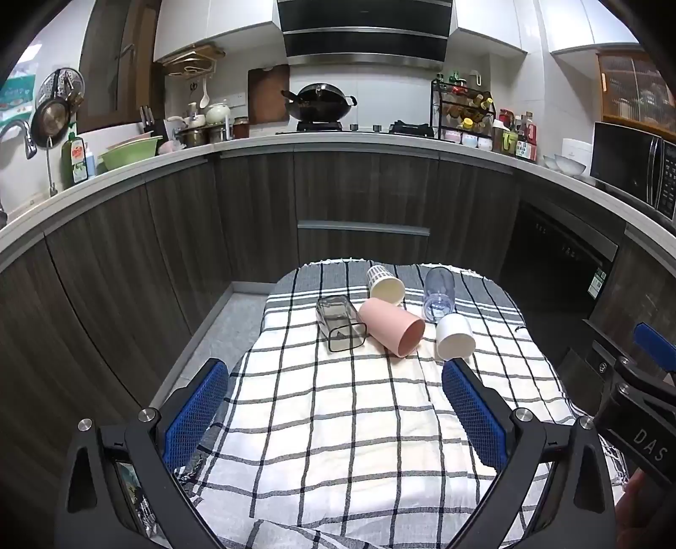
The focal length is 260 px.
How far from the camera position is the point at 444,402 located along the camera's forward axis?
13.29 inches

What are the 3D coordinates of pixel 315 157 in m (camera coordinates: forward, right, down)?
(0.960, -0.079, -0.525)

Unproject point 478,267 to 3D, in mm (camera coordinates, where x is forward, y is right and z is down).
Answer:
(1132, 706, -93)

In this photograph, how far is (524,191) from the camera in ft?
2.75

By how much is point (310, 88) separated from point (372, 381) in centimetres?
119.2

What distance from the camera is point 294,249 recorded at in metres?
1.21

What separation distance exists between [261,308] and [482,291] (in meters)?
1.06

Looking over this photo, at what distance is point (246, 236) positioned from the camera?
46.98 inches

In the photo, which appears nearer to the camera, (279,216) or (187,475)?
(187,475)

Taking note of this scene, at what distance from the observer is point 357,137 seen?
88.5 centimetres

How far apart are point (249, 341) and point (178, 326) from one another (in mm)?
341

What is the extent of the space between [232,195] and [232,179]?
7.8 cm

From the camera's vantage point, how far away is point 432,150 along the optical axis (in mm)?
885

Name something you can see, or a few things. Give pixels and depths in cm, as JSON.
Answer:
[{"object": "pink cup", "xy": [391, 326], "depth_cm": 40.4}, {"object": "checked cloth", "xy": [338, 422], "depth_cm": 32.0}]

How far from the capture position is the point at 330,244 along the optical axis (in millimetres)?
1172

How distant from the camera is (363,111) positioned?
127.7cm

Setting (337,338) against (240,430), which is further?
(337,338)

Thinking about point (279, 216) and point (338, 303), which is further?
point (279, 216)
